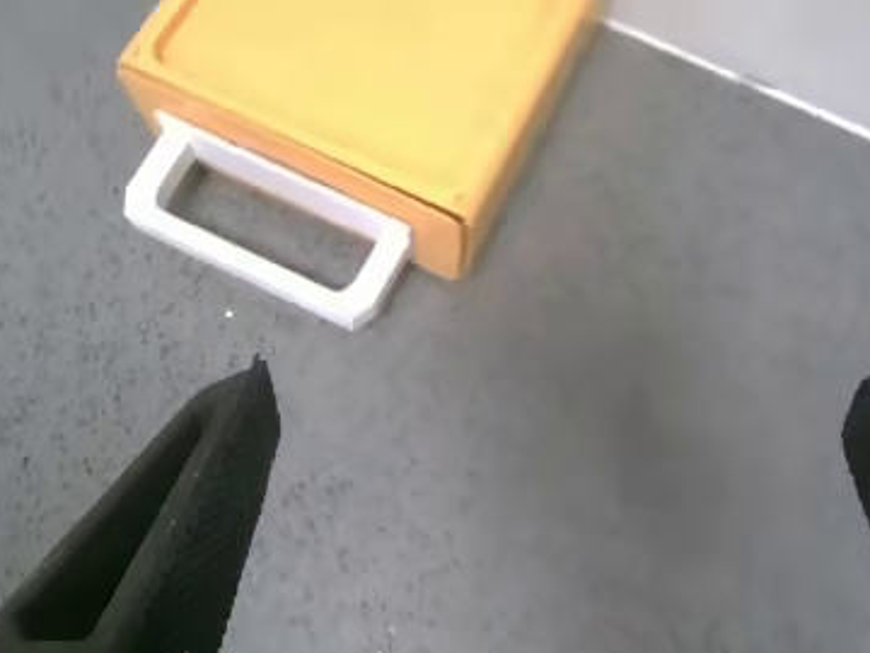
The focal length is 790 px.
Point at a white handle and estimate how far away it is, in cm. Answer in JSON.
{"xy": [349, 305], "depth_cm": 40.0}
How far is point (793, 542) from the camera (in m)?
0.426
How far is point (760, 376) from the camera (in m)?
0.449
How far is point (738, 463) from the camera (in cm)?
43.5
